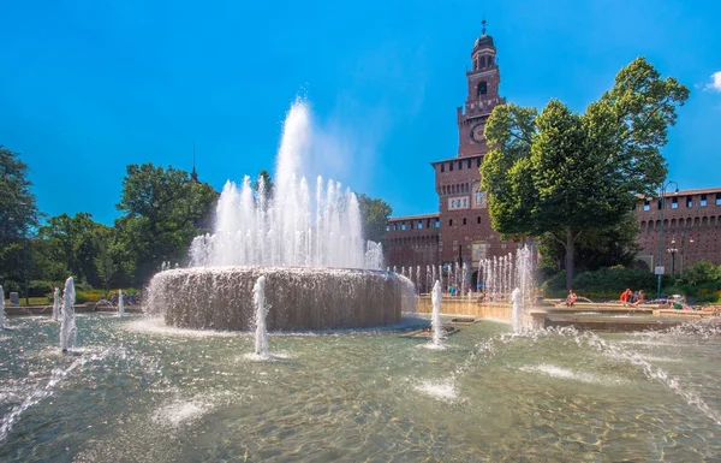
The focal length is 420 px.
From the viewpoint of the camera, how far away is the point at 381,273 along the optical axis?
1102cm

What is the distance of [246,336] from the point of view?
8.87 m

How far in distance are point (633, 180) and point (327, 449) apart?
23.0m

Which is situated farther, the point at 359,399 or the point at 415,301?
the point at 415,301

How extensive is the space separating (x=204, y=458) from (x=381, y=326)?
8.05m

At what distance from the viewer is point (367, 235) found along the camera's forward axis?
4559 cm

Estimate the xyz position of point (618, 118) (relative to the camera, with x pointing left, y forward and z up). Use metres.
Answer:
(-13.43, 21.89, 5.89)

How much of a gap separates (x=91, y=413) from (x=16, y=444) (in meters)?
0.69

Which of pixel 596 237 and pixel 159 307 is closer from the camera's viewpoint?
pixel 159 307

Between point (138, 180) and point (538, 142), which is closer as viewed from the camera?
point (538, 142)

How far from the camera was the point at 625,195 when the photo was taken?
2028cm

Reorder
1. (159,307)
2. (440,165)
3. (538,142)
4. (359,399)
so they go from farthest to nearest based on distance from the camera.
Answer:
1. (440,165)
2. (538,142)
3. (159,307)
4. (359,399)

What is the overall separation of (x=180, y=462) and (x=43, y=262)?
2969 cm

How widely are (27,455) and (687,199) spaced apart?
145 ft

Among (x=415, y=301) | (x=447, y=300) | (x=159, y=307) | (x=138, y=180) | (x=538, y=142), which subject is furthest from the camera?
(x=138, y=180)

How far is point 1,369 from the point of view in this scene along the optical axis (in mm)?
5711

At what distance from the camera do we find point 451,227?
44031 millimetres

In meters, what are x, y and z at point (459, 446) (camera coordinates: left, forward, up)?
(-0.75, 3.17, -1.63)

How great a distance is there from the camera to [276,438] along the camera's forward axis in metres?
3.32

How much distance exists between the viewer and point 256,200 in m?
24.7

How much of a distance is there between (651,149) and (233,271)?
22116mm

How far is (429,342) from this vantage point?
8.09 metres

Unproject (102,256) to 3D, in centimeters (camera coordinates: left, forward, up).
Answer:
(1738, 2833, -170)
